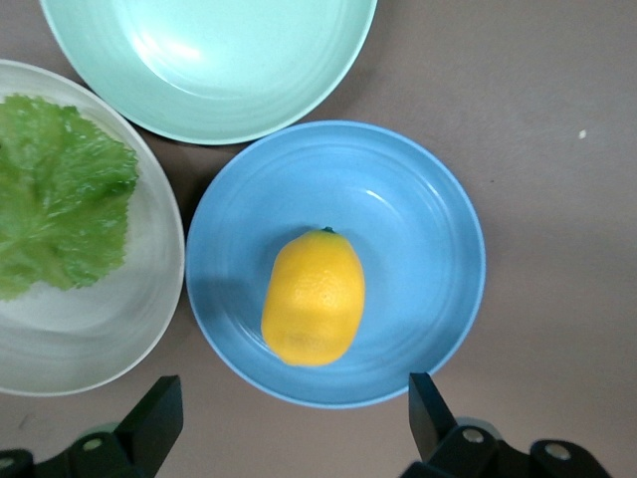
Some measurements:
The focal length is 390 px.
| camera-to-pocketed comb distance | Pocketed comb not visible. |
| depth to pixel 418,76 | 0.250 metres. |
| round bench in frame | No. |
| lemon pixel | 314,298 |
